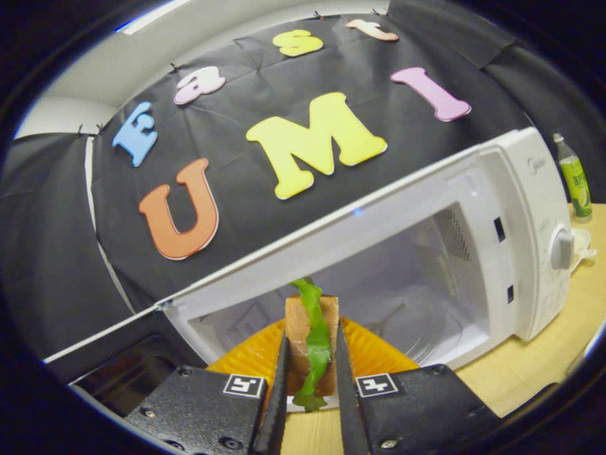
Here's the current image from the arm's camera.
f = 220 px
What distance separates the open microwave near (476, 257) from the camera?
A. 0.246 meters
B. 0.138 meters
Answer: B
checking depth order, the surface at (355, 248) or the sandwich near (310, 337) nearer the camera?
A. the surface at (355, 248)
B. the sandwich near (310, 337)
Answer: B
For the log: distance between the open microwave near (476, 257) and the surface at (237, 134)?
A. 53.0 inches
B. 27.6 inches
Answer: B
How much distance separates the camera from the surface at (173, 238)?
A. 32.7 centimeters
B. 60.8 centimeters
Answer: B
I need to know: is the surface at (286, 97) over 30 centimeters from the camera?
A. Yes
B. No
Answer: A
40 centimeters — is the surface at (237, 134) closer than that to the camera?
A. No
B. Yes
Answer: A
